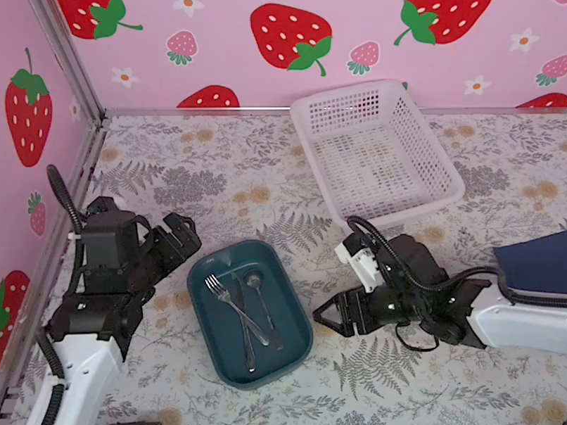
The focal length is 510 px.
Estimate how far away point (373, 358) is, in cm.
87.1
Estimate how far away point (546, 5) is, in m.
1.069
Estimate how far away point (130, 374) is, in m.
0.855
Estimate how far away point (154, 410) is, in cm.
82.0
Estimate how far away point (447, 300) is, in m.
0.673
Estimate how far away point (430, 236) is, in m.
1.024
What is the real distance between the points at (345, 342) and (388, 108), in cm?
53.7
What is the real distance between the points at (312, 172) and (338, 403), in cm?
40.7
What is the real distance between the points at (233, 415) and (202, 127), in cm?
64.8
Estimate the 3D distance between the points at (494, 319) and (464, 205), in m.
0.486
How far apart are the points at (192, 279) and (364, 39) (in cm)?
62.3
